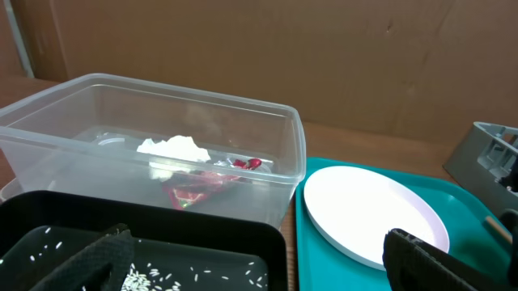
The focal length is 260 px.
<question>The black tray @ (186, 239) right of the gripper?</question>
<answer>nope</answer>
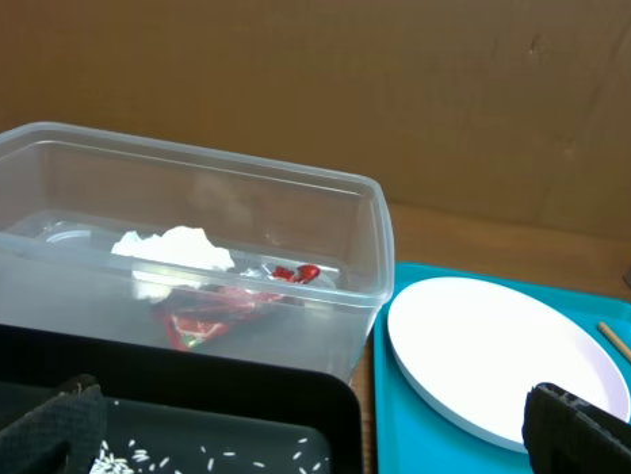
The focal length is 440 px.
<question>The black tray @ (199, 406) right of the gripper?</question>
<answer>nope</answer>
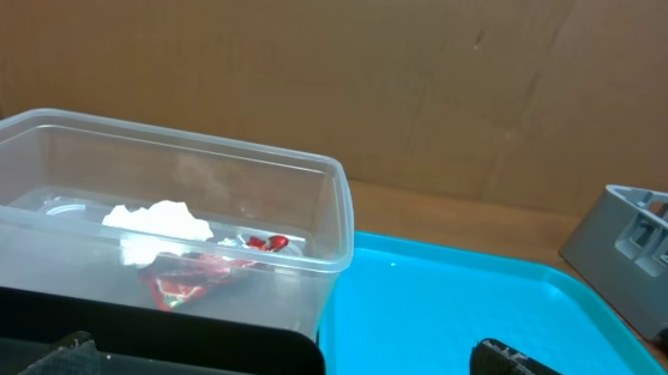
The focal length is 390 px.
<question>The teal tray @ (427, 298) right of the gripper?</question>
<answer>yep</answer>
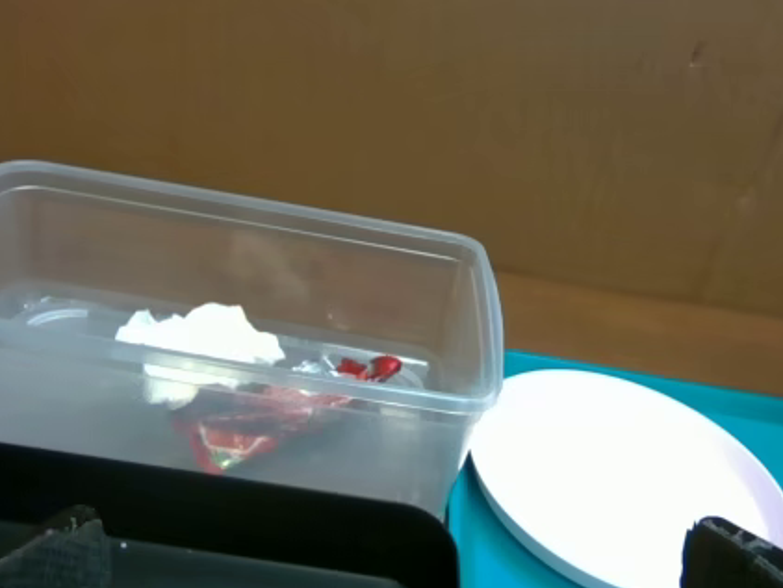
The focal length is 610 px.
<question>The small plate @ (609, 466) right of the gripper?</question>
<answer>yep</answer>
